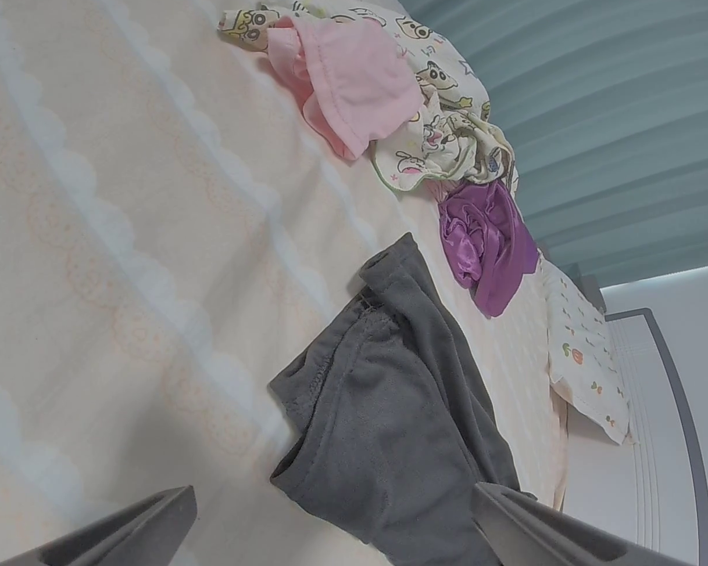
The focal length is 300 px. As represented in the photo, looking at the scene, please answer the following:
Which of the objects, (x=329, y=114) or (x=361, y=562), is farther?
(x=329, y=114)

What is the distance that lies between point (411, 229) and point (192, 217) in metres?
0.21

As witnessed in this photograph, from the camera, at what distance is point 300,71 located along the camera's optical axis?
0.21m

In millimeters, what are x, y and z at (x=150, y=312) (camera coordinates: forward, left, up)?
(105, 81, -9)

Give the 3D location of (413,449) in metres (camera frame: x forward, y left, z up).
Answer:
(0.186, -0.043, -0.113)

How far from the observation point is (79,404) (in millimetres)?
71

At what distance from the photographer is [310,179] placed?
0.682 feet

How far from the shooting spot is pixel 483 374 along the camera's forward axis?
356mm

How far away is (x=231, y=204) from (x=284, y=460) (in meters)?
0.13

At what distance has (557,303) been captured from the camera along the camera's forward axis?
3.068ft

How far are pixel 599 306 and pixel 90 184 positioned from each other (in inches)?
68.87

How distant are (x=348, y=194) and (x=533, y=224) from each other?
1597 mm

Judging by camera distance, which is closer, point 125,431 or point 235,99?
point 125,431

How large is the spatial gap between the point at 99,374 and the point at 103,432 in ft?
0.07

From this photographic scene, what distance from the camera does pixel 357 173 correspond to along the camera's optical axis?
0.26 m

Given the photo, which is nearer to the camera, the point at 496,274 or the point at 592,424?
the point at 496,274

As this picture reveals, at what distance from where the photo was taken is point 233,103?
17.9 centimetres

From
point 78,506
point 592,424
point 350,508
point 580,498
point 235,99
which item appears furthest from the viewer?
point 592,424

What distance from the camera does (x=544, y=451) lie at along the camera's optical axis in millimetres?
588

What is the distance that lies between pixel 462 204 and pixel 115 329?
0.38m

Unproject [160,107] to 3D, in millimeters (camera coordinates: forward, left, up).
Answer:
(138, 101, 100)

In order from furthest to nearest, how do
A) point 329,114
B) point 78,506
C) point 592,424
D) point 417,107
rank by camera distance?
1. point 592,424
2. point 417,107
3. point 329,114
4. point 78,506

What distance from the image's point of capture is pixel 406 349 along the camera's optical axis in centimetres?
20.9
